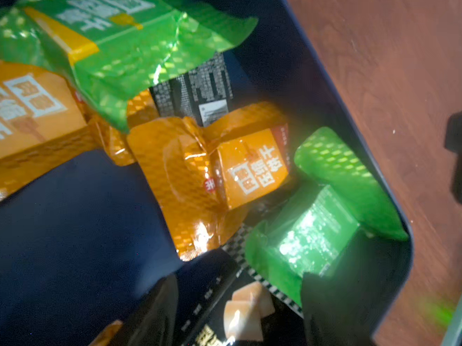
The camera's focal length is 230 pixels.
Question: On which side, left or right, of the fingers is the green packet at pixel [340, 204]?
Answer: right

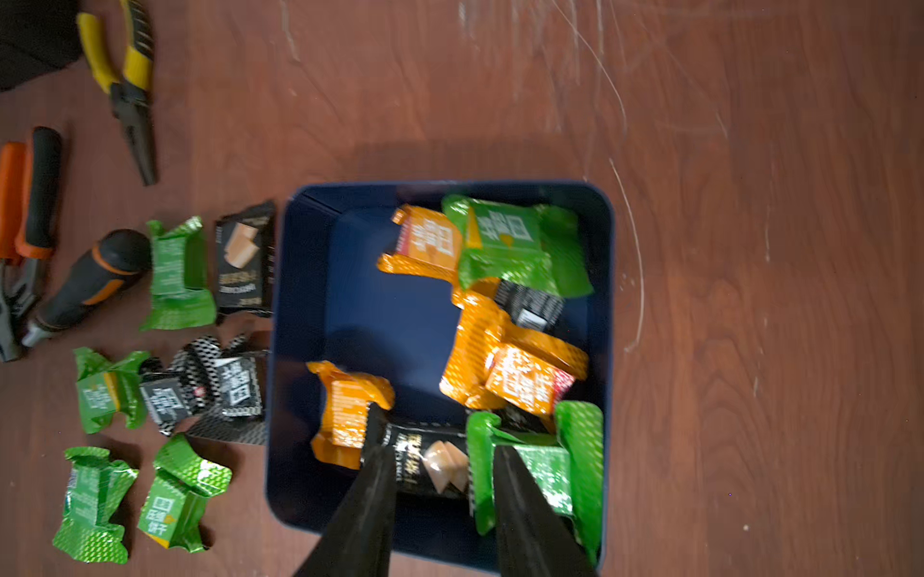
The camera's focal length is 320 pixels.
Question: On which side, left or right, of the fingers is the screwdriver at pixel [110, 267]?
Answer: left

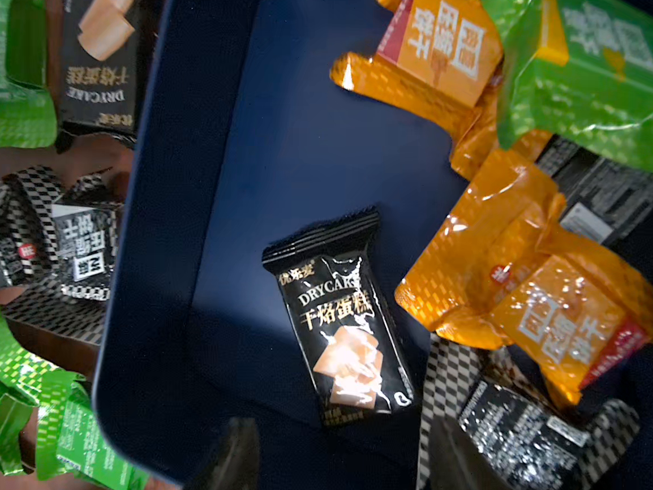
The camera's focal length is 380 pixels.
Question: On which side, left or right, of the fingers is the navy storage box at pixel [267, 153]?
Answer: left

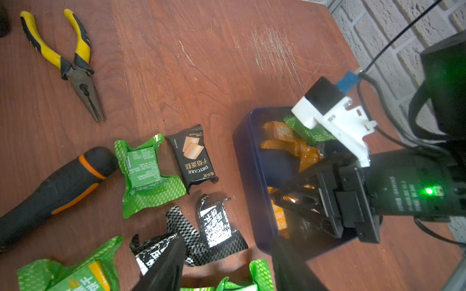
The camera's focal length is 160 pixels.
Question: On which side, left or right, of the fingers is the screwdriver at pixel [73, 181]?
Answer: left

